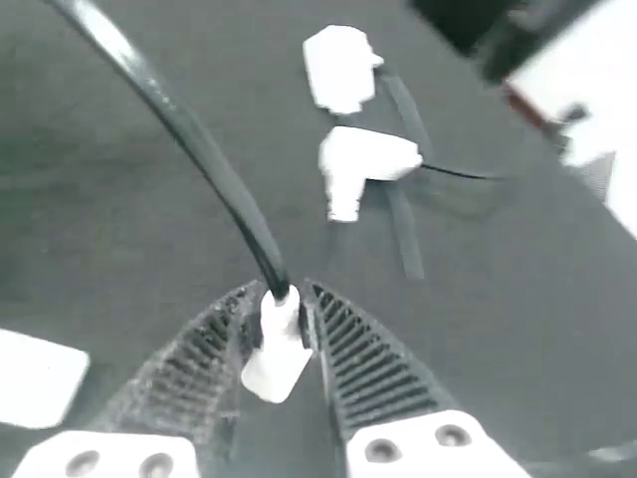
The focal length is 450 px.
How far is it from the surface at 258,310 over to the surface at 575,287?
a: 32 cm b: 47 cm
a
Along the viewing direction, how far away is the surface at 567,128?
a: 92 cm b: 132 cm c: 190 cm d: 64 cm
b
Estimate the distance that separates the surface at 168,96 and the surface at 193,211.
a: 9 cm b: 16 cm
b
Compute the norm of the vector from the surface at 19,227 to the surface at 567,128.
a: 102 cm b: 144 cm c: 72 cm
b
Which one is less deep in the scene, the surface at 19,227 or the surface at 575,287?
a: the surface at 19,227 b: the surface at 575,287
a
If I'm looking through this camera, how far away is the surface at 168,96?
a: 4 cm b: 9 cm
b
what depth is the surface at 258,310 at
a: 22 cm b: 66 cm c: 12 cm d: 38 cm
c
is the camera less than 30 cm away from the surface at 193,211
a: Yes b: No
a
